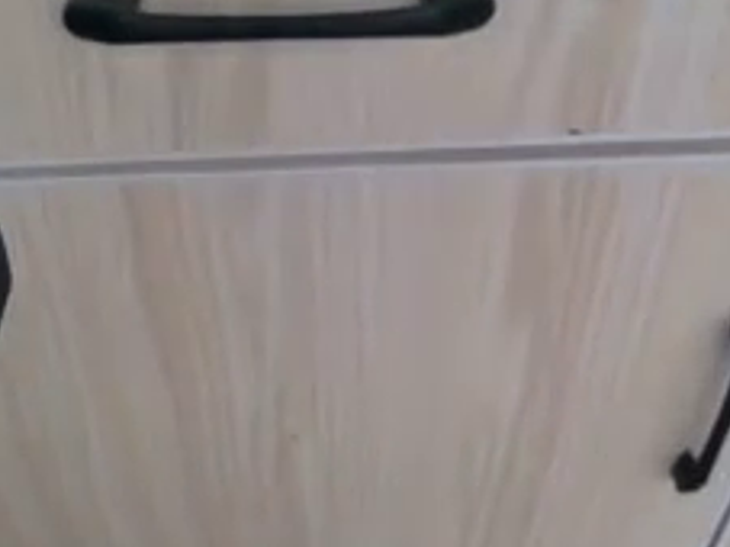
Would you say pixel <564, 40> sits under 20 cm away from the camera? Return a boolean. false
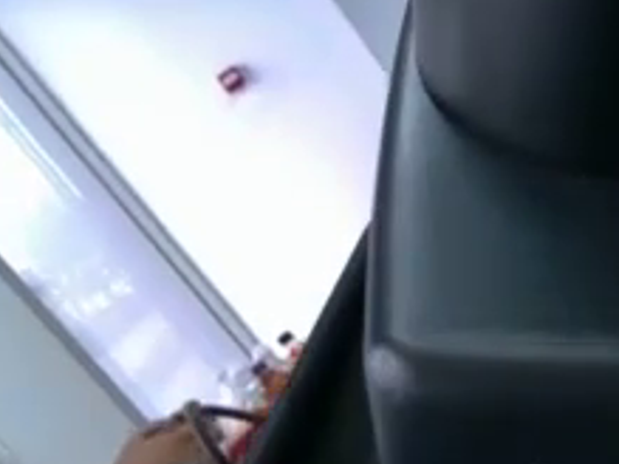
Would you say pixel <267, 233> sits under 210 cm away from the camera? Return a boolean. false
